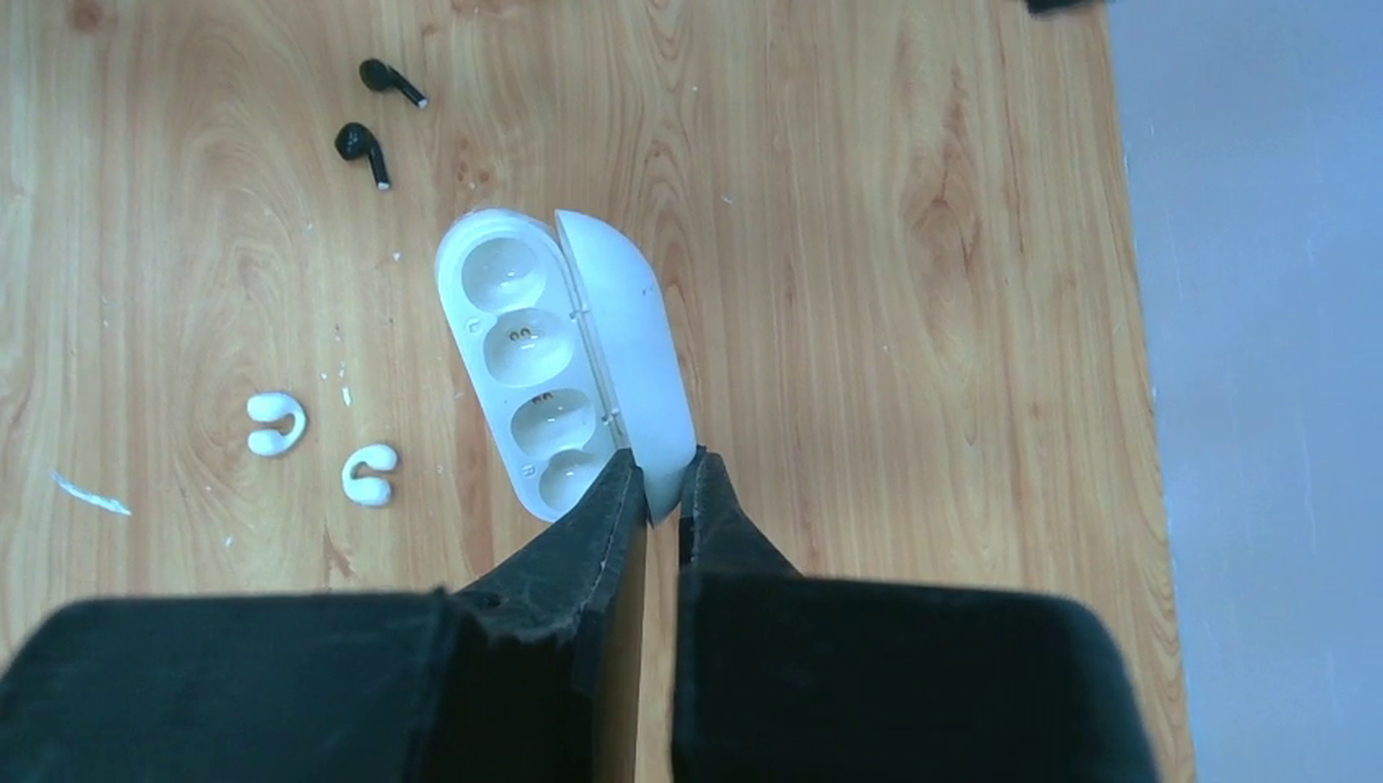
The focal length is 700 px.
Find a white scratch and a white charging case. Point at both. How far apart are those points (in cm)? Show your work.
White scratch: pixel (74, 490), depth ~ 29.0 cm
White charging case: pixel (555, 310), depth ~ 12.9 cm
Offset across the image ~ 23.8 cm
Depth offset = 29.0 - 12.9 = 16.1 cm
Straight-line distance = sqrt(offset across the image**2 + depth offset**2) = sqrt(23.8**2 + 16.1**2) = 28.7 cm
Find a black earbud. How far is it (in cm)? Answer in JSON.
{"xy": [382, 77], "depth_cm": 33.4}
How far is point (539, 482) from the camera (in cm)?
14.2
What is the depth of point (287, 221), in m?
0.322
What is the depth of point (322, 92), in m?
0.331
